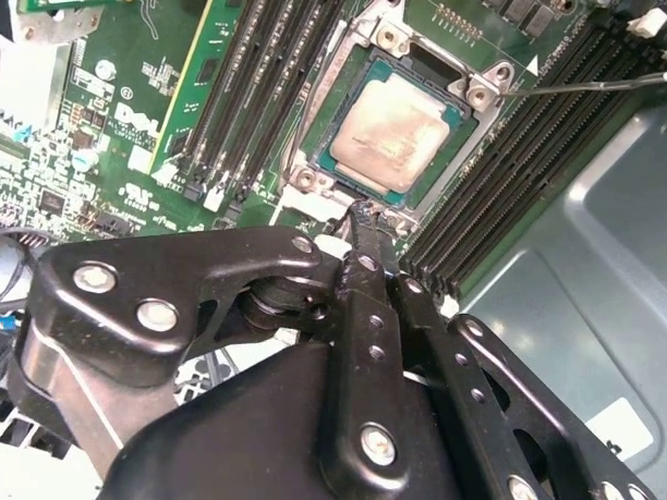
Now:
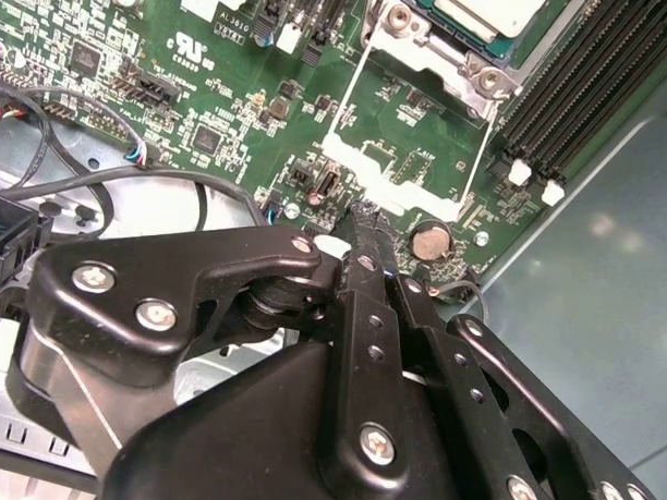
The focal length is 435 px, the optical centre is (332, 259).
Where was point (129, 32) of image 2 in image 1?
[87, 183]
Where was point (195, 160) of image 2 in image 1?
hidden
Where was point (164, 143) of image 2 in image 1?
hidden
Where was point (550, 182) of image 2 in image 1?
[447, 297]
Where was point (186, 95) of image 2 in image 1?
[138, 227]
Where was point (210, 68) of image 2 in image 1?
[156, 208]
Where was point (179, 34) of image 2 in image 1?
[128, 184]
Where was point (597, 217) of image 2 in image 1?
hidden
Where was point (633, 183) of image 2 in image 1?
[510, 307]
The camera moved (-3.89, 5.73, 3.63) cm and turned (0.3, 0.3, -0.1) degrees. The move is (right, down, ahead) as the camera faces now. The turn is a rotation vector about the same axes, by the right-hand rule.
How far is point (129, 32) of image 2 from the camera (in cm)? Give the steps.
In image 1: (87, 183)
Lens distortion: small
Corrected for the turn = (87, 183) rotated by (-0.3, -0.3, 0.1) degrees = (84, 185)
Disparity in y = 185 - 32 = 153 px
Pixels from centre = 185 - 259 = -74 px
Depth = (focal length * move down - pixels from centre * move ahead) / disparity = (435 * 5.73 - (-74) * 3.63) / 153 = (2492.55 - (-268.62)) / 153 = 2761.17 / 153 = 18.0 cm
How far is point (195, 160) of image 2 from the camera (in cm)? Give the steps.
In image 1: hidden, so can't triangulate
Depth: about 20.8 cm
